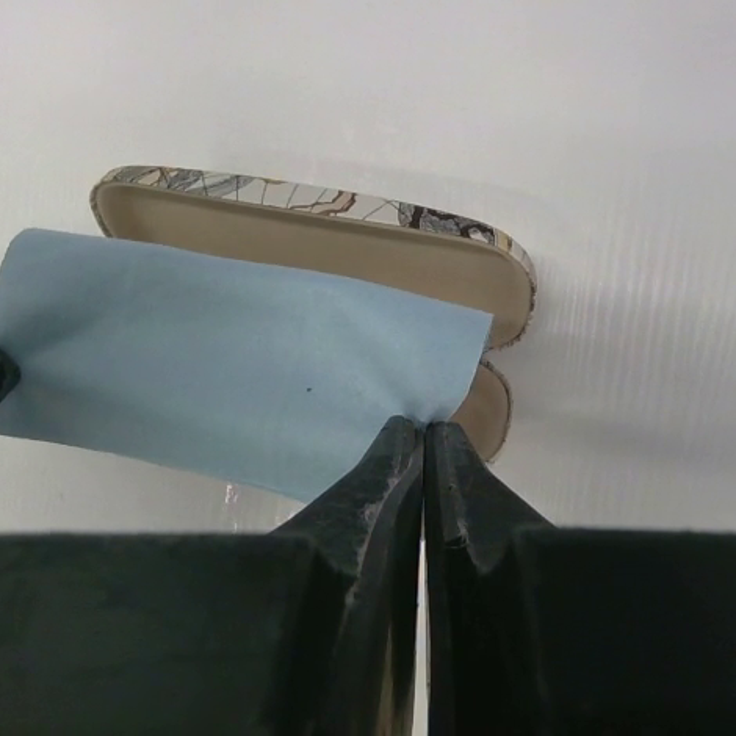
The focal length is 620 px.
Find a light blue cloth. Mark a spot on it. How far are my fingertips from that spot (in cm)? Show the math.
Where the fingertips would meet: at (424, 432), depth ≈ 14.9 cm
Light blue cloth: at (238, 371), depth ≈ 16.1 cm
Forward = object depth - fingertip depth = 16.1 - 14.9 = 1.2 cm
Right of the fingertips ≈ -4.9 cm
Down from the fingertips ≈ -1.4 cm
Total distance = √(forward² + right² + down²) = √(1.2² + (-4.9)² + (-1.4)²) = 5.2 cm
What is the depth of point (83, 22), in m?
0.259
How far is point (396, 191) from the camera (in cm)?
24.3
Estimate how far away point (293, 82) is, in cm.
24.7
